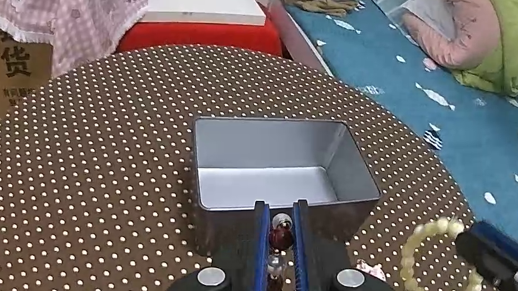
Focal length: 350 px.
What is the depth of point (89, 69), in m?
0.404
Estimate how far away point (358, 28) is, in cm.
147.9
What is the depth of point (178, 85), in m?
0.421
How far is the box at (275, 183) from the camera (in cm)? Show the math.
Real size ≈ 16.3 cm
Endpoints: (194, 186), (375, 181)
Size in pixels = √((375 - 194)² + (186 - 181)²) = 181 px
Depth = focal length · real size / size in pixels = 350 · 16.3 / 181 = 31.5 cm
